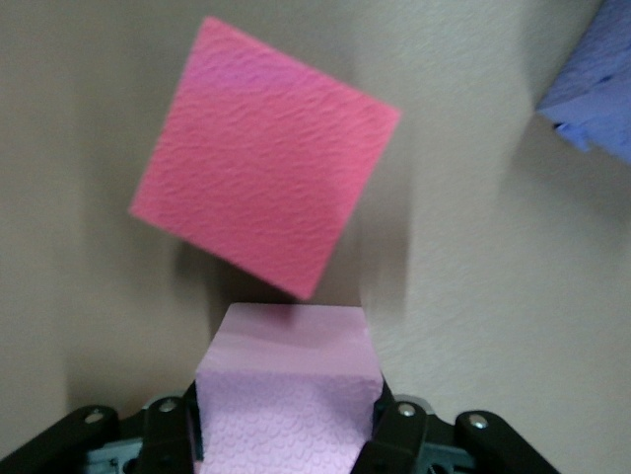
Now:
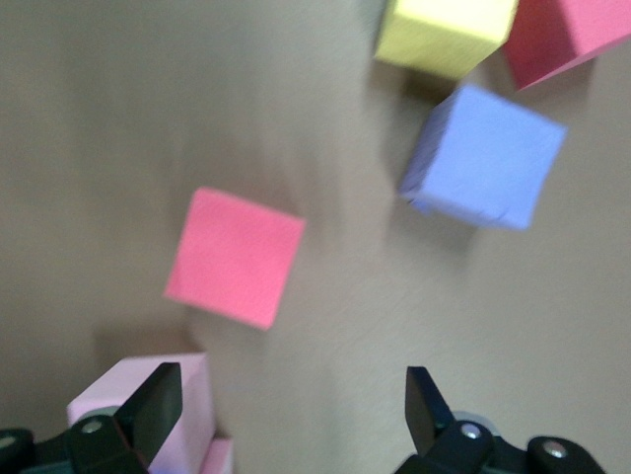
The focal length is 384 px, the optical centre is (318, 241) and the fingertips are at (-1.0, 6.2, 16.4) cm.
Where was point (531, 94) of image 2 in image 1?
out of view
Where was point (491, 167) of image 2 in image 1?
out of view
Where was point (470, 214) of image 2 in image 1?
out of view
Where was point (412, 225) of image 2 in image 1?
[550, 170]
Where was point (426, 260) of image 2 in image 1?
[561, 228]
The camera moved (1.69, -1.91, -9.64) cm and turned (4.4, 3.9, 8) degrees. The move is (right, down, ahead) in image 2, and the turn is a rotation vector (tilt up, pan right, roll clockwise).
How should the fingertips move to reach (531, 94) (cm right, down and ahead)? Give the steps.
Same point in image 1: out of view, so can't triangulate
Estimated depth ≈ 25.6 cm
Right of the camera ≈ 14.4 cm
Down from the camera ≈ -9.9 cm
Offset = (right, down, depth) − fingertips = (14.4, -9.9, 25.6) − (-1.0, 6.2, 16.4) = (15.4, -16.1, 9.2) cm
If I closed now, would that point be between the fingertips? no
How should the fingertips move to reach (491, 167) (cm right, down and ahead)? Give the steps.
Same point in image 1: out of view, so can't triangulate
Estimated depth ≈ 20.1 cm
Right of the camera = (x − centre x) × depth / focal length = (491 − 318) × 20.1 / 384 = 9.1 cm
Down from the camera = (y − centre y) × depth / focal length = (167 − 241) × 20.1 / 384 = -3.9 cm
Offset = (right, down, depth) − fingertips = (9.1, -3.9, 20.1) − (-1.0, 6.2, 16.4) = (10.1, -10.1, 3.7) cm
If I closed now, would that point be between the fingertips? no
